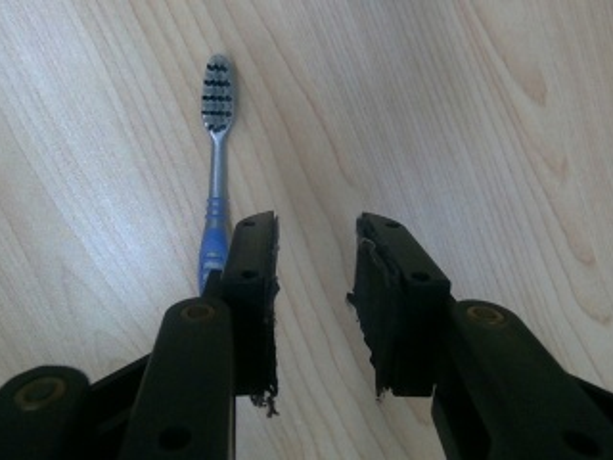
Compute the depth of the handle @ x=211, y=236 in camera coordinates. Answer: 16.9 centimetres.
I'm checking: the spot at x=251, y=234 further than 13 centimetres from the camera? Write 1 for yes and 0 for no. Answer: 0
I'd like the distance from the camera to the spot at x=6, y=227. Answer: 16.4 centimetres.
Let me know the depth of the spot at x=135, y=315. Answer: 18.0 centimetres.
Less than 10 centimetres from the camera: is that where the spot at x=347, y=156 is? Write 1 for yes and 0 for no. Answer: 0
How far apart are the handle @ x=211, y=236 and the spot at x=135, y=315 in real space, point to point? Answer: 5.2 centimetres.
